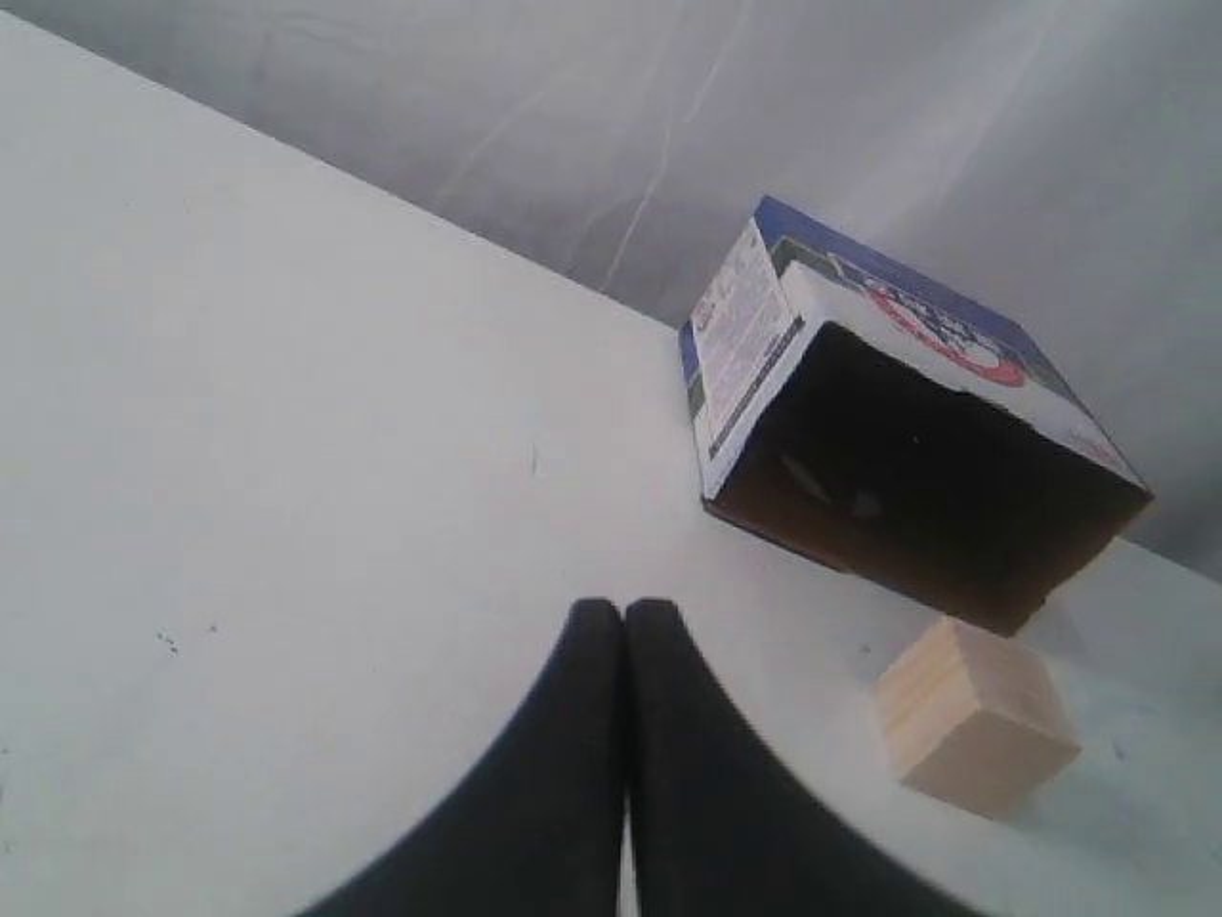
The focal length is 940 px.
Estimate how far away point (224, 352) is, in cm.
45.2
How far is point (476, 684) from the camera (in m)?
0.364
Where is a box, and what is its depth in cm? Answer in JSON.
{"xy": [898, 461], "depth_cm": 56.5}
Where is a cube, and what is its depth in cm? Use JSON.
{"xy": [974, 717], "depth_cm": 42.2}
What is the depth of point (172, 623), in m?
0.321
